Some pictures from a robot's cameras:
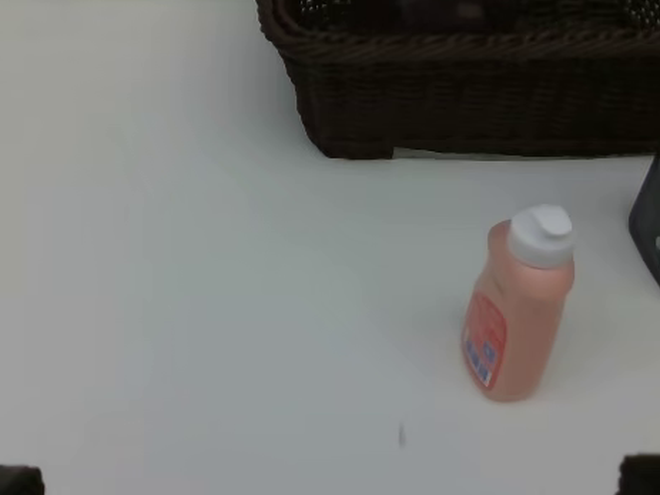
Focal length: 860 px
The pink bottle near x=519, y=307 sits 39.2 cm from the camera.
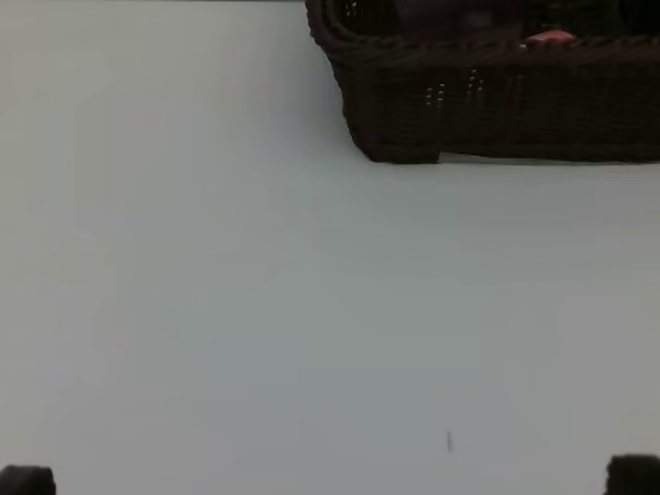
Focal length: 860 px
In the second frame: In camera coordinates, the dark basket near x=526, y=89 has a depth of 50.8 cm.
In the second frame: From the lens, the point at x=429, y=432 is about 43.0 cm away.
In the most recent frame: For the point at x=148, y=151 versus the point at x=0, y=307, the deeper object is the point at x=148, y=151.
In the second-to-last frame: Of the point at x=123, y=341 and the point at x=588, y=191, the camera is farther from the point at x=588, y=191.
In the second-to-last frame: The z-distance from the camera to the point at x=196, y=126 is 57.8 cm.
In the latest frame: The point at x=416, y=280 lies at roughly 49.7 cm from the camera.
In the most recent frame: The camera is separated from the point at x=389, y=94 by 51.3 cm.
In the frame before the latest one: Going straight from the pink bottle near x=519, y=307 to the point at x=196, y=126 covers 27.7 cm.
